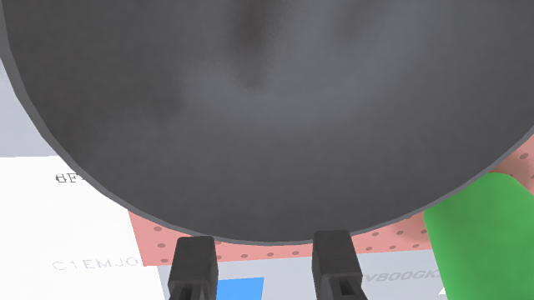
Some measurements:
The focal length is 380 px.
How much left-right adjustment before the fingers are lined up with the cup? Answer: 11.1 cm right
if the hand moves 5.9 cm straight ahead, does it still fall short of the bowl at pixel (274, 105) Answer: Yes
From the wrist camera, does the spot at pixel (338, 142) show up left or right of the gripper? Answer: Right
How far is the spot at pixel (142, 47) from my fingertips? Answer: Approx. 8.1 cm
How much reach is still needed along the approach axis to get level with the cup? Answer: Approx. 6.0 cm
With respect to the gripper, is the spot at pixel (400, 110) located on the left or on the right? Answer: Right
